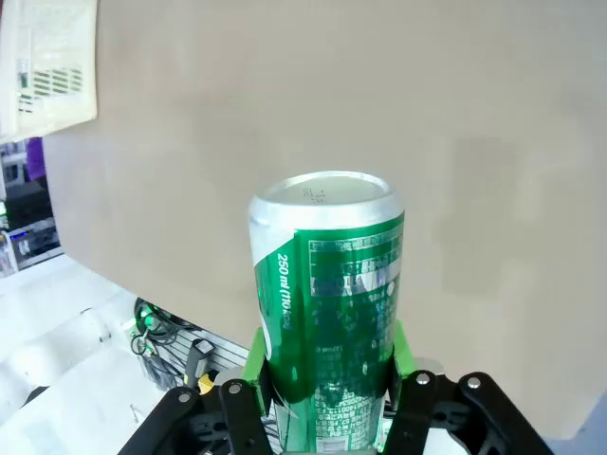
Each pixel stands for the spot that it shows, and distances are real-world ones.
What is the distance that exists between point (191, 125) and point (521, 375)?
0.489m

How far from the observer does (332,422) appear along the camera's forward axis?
12.5 centimetres

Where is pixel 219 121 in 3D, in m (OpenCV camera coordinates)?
(-0.100, -0.136, 0.385)

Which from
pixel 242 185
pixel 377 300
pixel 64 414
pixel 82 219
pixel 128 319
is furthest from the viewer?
pixel 64 414

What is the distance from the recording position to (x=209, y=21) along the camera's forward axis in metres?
0.348

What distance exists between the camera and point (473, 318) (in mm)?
302

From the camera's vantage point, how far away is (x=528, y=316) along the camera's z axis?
10.68 inches

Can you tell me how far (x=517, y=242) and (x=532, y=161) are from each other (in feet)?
0.237

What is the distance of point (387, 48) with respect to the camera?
0.268 m

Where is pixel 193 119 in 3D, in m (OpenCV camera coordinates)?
(-0.141, -0.148, 0.406)

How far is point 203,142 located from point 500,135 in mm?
335

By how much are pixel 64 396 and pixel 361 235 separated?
2166 millimetres

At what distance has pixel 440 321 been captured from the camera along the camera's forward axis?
1.051 feet

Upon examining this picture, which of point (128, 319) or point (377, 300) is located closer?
point (377, 300)

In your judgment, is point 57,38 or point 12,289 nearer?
point 57,38

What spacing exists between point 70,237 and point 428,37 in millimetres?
880

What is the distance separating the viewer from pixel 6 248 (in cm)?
185.7

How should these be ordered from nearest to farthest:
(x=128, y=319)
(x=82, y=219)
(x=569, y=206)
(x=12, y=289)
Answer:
(x=569, y=206)
(x=82, y=219)
(x=128, y=319)
(x=12, y=289)

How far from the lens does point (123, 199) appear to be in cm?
54.5

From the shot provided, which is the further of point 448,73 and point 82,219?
point 82,219

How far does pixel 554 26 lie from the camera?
187 mm

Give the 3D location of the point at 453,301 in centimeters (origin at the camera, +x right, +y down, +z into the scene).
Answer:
(14.7, 6.5, 30.8)

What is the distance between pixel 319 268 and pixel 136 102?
484mm
